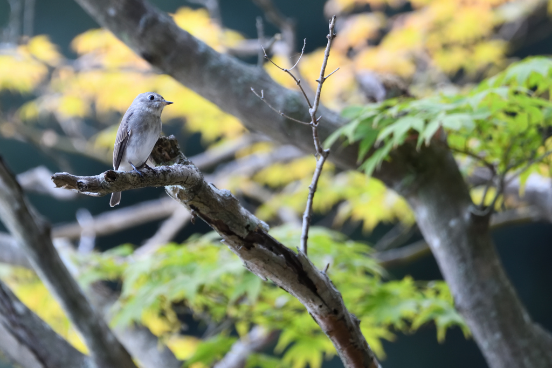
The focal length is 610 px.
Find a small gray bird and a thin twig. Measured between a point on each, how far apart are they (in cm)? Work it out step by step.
Small gray bird: pixel (138, 135), depth ~ 64.8 cm
Thin twig: pixel (317, 140), depth ~ 59.1 cm
Difference in the image plane ~ 18.5 cm
Depth difference = 64.8 - 59.1 = 5.7 cm
Distance = sqrt(difference in the image plane**2 + depth difference**2) = sqrt(18.5**2 + 5.7**2) = 19.4 cm
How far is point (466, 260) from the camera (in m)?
0.857
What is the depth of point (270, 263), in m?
0.598
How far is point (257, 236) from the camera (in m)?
0.597
